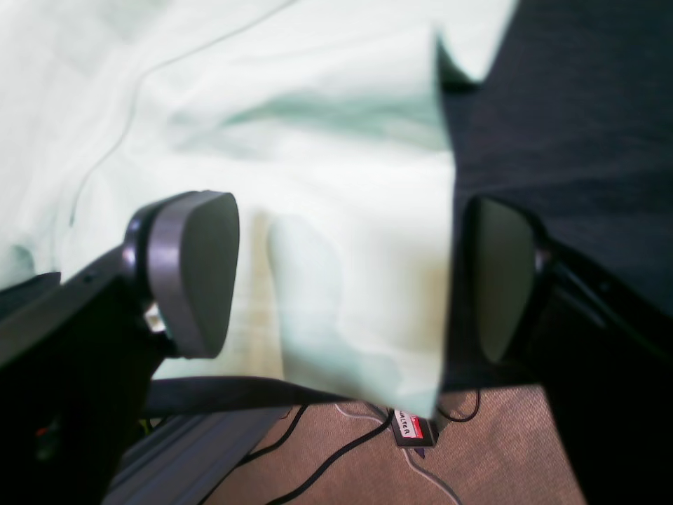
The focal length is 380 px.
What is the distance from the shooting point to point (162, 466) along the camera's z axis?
329mm

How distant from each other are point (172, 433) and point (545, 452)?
2.700 ft

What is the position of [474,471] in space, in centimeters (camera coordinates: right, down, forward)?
(33.0, 52.2, 90.1)

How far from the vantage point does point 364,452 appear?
100.8 cm

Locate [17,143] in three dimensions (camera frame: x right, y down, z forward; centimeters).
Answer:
(-15.9, -5.5, 19.5)

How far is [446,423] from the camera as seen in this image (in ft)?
2.972

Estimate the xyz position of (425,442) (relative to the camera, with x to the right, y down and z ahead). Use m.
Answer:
(0.212, 0.451, 0.902)

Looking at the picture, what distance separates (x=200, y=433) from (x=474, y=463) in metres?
0.775

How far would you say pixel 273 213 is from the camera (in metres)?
0.151

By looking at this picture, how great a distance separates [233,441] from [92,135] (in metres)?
0.312

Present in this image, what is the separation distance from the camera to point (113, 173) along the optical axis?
17.7 cm

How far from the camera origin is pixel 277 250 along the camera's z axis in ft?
0.497

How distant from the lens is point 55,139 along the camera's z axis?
0.189 meters

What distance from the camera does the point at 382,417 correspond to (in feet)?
3.167

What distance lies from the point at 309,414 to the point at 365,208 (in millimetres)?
1033

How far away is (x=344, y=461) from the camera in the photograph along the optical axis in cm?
104.0
